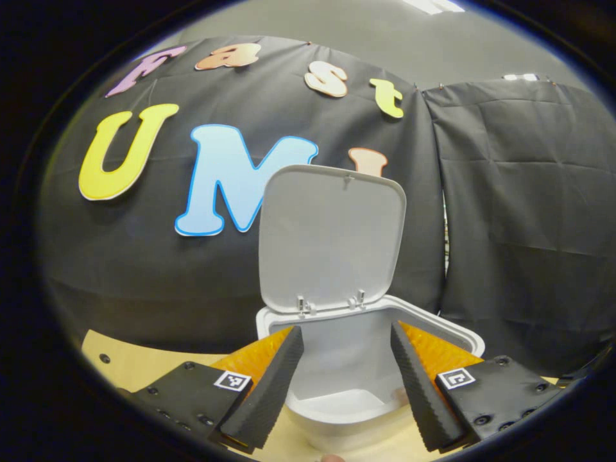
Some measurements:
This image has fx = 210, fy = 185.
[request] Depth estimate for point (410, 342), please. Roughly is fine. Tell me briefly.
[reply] Depth: 10cm.
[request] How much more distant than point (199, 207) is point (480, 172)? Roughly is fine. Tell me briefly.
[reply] 8cm more distance.
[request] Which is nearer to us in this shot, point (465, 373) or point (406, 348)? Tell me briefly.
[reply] That would be point (465, 373).
